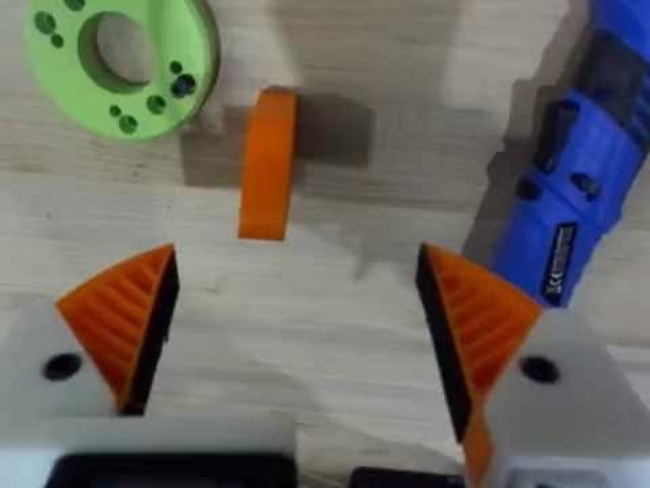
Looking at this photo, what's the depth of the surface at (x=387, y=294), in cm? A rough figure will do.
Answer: roughly 33 centimeters
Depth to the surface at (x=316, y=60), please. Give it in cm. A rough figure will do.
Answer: roughly 25 centimeters
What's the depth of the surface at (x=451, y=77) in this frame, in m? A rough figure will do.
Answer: roughly 0.26 meters
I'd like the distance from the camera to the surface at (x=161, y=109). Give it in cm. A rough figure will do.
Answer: roughly 25 centimeters
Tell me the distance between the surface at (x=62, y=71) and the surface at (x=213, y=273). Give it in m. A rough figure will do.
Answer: roughly 0.15 meters
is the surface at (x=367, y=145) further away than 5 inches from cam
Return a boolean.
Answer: true
